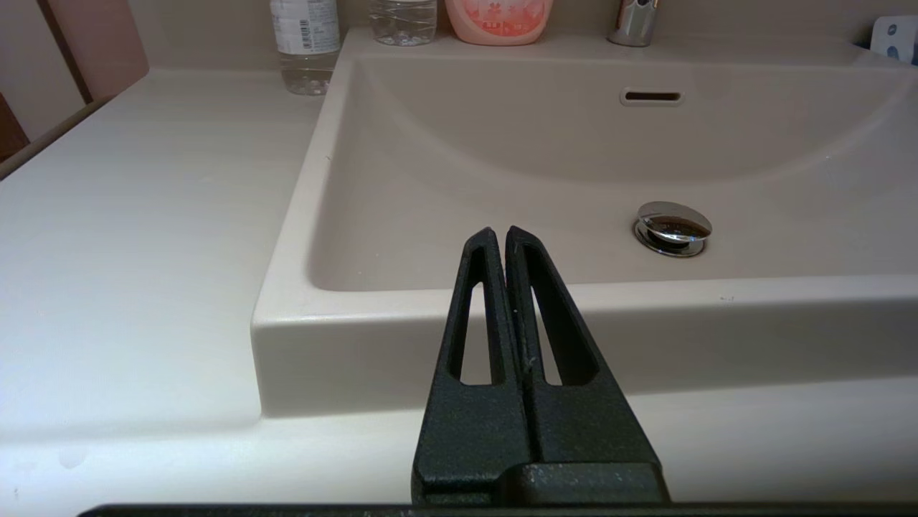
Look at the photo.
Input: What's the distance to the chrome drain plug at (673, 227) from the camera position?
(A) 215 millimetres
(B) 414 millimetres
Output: B
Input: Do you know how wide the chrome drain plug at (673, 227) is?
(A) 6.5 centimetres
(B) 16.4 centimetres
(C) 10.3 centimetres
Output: A
